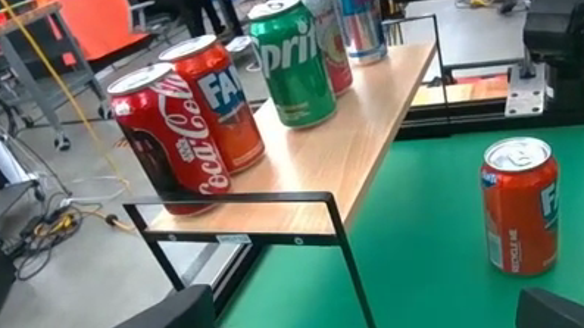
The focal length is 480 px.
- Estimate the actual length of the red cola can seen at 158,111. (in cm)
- 10.8 centimeters
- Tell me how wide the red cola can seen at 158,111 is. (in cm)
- 6.3 centimeters
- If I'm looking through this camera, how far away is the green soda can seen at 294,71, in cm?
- 46.7 centimeters
